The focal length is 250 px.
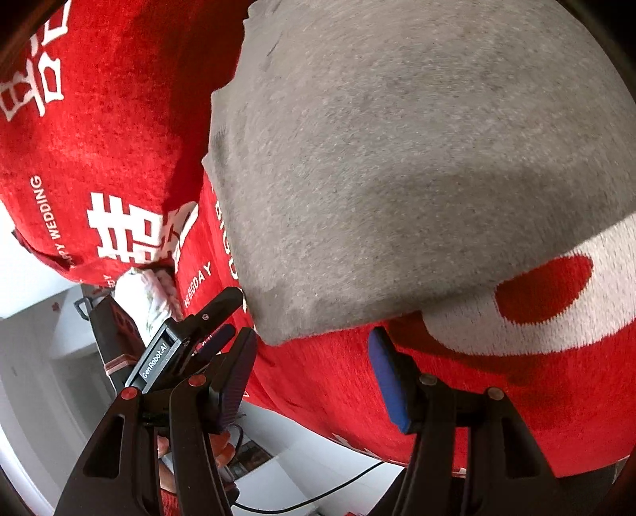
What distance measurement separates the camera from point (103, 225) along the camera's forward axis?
44.0 cm

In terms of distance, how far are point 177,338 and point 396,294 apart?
0.478ft

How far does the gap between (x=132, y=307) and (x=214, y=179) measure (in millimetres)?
731

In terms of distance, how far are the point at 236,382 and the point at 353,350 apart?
10.9cm

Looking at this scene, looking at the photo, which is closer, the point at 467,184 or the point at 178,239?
the point at 467,184

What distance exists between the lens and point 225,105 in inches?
8.02

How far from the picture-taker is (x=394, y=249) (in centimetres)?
10.9

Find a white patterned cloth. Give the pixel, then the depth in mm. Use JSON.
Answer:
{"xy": [147, 294], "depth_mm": 672}

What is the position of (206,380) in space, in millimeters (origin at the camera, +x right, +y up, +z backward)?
(-38, -40, -76)

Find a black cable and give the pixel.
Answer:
(318, 497)

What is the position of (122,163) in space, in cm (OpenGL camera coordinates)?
(-32.0, 17.8, -29.1)

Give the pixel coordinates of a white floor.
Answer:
[47,357]

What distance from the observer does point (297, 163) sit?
14.2 centimetres

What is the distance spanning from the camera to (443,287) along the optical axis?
96 millimetres

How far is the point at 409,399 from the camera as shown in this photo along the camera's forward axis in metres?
0.070

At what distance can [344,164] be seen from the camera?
0.385ft

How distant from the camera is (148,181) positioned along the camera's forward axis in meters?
0.357

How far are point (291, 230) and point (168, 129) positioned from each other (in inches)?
11.54

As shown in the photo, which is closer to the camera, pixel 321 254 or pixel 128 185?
pixel 321 254
